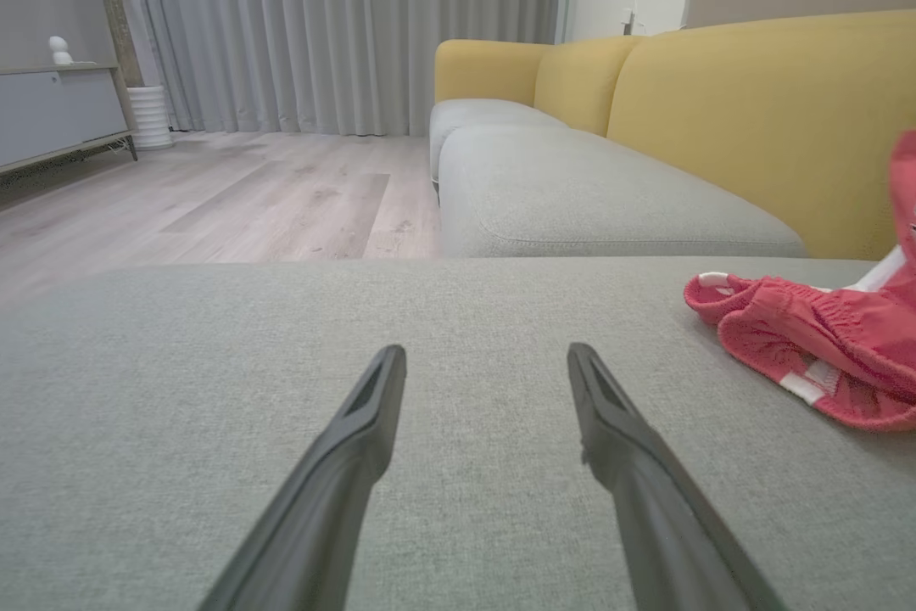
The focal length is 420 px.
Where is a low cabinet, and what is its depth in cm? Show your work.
Pixel: (35, 109)
Edge pixels: (32, 68), (38, 161)
Span in the image = √((38 − 32)² + (161 − 68)²) = 93 px
Actual span ≈ 37.5 cm
Depth = focal length × actual span / span in the image = 420 × 37.5 / 93 = 169.4 cm
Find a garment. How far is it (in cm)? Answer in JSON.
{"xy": [874, 355], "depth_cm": 20.3}
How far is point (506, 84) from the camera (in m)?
2.471
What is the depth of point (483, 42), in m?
2.436
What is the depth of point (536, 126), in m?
1.394
